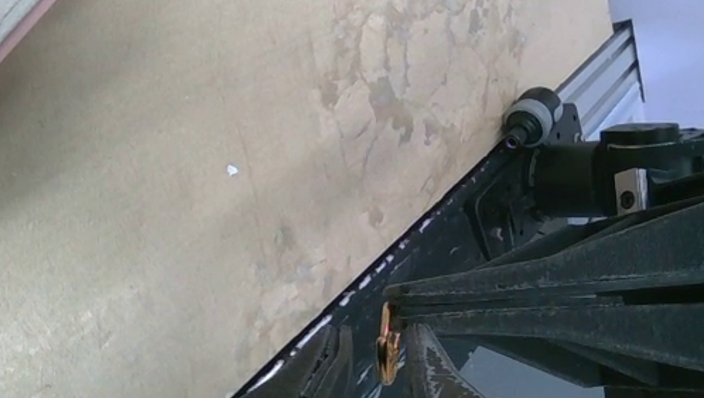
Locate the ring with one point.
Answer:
(386, 349)

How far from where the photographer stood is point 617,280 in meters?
0.134

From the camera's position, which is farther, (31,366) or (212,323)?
(212,323)

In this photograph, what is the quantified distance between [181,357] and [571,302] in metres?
0.201

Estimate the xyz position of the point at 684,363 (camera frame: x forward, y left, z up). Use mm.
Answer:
(128, -75, -37)

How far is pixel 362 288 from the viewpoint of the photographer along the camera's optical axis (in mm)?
368

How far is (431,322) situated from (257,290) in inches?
7.20

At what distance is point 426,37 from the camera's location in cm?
41.9

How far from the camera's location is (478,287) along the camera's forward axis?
5.72 inches

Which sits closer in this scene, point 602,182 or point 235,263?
point 235,263

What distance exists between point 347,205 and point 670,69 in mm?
503

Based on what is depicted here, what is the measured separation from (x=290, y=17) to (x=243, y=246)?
12.4 centimetres

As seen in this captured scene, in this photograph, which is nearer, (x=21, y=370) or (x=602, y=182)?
(x=21, y=370)

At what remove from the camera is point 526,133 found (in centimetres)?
47.1

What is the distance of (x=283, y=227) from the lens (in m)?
0.328

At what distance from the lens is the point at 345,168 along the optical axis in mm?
363

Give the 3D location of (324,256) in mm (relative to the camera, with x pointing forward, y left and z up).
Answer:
(350, 15, -33)

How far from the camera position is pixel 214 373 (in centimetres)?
29.6
